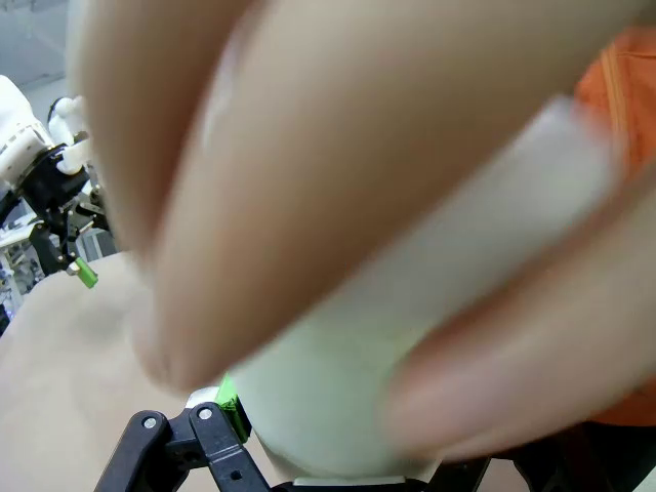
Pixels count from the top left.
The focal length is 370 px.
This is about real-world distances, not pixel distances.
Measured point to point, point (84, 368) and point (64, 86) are 588.2 centimetres apart.
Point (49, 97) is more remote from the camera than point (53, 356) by 370.1 centimetres.
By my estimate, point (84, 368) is 38.5 centimetres from the camera.
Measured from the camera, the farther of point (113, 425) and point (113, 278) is point (113, 278).
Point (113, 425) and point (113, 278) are 42.0 centimetres apart.
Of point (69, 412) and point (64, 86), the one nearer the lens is point (69, 412).
